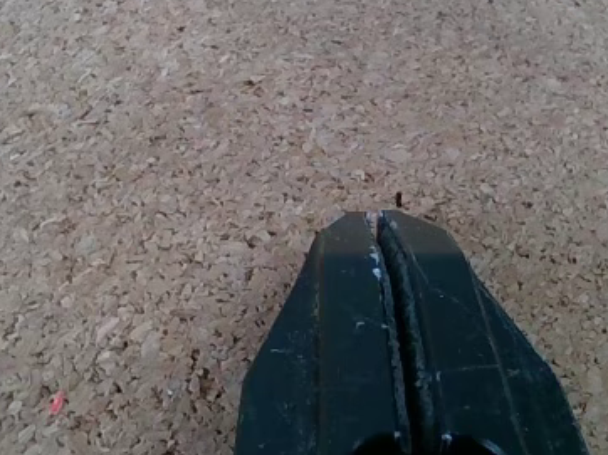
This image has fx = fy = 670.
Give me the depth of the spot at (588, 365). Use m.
Maybe 0.10 metres.
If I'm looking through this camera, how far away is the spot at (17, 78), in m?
It's 0.13 metres away.
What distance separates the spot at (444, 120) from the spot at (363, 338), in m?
Just about 0.07 metres.
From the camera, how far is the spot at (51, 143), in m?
0.12 metres.
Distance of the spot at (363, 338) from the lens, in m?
Estimated at 0.07 metres.
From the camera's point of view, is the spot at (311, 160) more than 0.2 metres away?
no
